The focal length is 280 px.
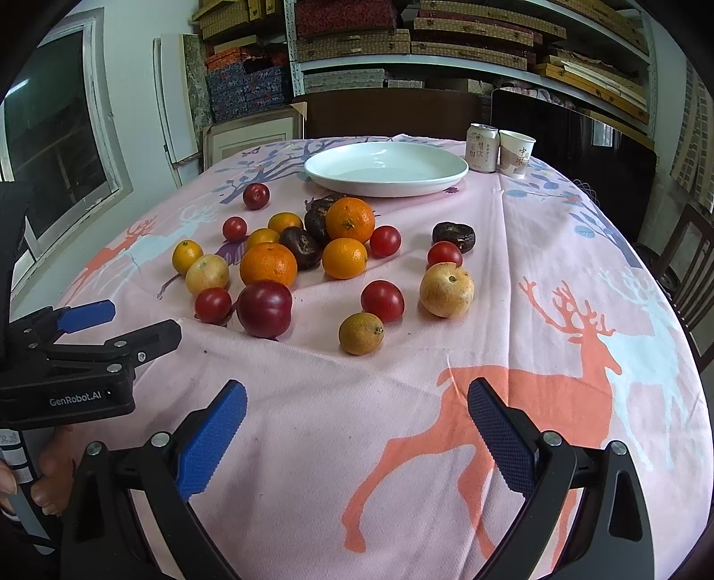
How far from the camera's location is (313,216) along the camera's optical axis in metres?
0.264

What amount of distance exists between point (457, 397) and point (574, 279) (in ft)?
0.618

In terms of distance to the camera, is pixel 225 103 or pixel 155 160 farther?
pixel 225 103

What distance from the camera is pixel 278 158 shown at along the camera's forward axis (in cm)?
54.0

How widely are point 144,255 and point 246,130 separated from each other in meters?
1.218

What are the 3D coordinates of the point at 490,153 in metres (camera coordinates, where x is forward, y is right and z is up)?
(0.404, 0.239, 0.274)

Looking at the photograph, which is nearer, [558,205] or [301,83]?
[558,205]

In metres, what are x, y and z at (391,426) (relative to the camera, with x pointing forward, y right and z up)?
(0.140, 0.018, -0.067)

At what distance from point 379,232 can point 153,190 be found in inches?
57.25

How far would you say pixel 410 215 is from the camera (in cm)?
30.8

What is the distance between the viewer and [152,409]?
145 mm

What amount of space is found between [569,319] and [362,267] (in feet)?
0.604

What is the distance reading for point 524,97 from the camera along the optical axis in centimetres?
72.1

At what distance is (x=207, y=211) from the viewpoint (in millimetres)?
372

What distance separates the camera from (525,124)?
0.797 m

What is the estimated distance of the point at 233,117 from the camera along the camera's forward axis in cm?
121.2

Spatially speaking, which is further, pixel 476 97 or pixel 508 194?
pixel 476 97

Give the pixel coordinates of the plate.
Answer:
(451, 172)
